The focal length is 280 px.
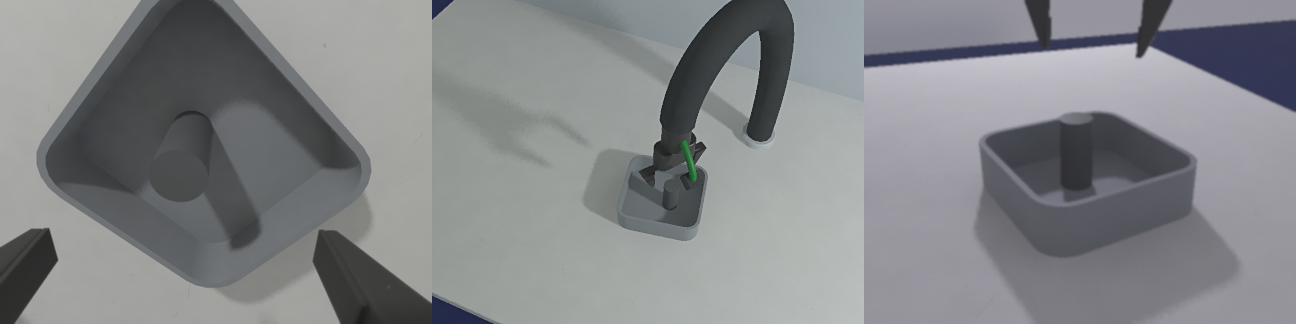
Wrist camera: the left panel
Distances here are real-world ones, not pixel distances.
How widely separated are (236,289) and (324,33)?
0.922 feet

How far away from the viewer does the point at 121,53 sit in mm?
169

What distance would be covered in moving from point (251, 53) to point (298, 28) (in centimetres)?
3.8

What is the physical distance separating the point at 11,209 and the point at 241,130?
0.247 meters

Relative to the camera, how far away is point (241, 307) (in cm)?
34.0

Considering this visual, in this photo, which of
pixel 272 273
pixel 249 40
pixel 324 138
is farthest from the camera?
pixel 272 273

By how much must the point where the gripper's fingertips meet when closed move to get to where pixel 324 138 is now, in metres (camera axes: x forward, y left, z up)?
(0.136, -0.102, 0.049)

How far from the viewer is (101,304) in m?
0.346

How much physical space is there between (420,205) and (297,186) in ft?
0.403

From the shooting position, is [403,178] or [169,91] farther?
[403,178]

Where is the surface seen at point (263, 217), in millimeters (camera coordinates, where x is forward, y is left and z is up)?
(267, -46, -54)

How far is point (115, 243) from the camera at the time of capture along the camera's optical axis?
11.76 inches

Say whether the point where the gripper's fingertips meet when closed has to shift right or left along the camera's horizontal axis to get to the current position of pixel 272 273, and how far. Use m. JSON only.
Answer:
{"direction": "right", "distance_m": 0.075}

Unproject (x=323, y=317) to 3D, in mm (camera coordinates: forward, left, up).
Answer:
(345, -134, -195)

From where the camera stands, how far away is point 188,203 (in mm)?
268

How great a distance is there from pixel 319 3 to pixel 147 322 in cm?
39.5

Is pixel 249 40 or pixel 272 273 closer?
pixel 249 40

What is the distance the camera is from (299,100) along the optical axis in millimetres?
220

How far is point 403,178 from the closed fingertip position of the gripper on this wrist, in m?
0.240

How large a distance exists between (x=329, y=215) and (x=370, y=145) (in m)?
0.079

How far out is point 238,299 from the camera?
0.335 metres

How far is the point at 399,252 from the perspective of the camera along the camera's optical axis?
0.293 metres

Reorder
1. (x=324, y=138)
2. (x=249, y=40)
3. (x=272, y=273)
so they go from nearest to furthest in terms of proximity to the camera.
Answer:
(x=249, y=40)
(x=324, y=138)
(x=272, y=273)

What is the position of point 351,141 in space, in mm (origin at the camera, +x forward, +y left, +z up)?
(182, -89, 13)

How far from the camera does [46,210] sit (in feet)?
0.922
